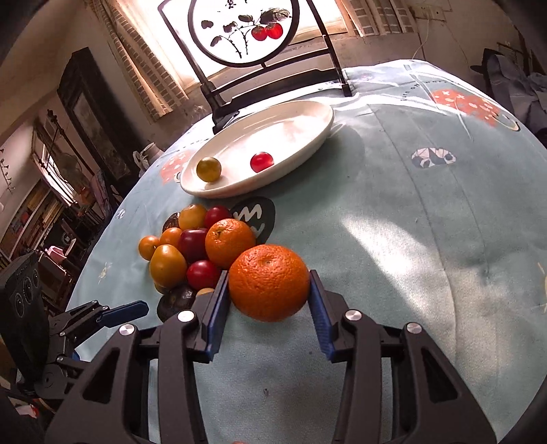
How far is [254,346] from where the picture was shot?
0.432 feet

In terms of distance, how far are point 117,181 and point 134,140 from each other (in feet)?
1.565

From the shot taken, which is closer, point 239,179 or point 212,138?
point 239,179

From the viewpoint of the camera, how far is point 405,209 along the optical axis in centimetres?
14.3

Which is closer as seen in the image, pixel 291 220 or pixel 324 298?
pixel 324 298

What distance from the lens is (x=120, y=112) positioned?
117.8cm

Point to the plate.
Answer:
[307, 136]

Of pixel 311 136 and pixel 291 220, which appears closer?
pixel 291 220

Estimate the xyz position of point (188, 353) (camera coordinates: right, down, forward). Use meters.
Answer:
(-0.029, 0.046, 0.059)

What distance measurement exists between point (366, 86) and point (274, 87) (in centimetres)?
22.8

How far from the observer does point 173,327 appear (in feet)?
0.222

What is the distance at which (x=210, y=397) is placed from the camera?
111 mm

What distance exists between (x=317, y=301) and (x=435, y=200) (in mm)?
132

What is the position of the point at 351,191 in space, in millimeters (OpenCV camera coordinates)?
(75, -29, 184)

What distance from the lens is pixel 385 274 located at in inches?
4.78

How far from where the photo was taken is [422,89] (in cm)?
24.4

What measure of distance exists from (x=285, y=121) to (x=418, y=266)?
1.078 feet

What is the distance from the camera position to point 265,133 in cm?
35.3
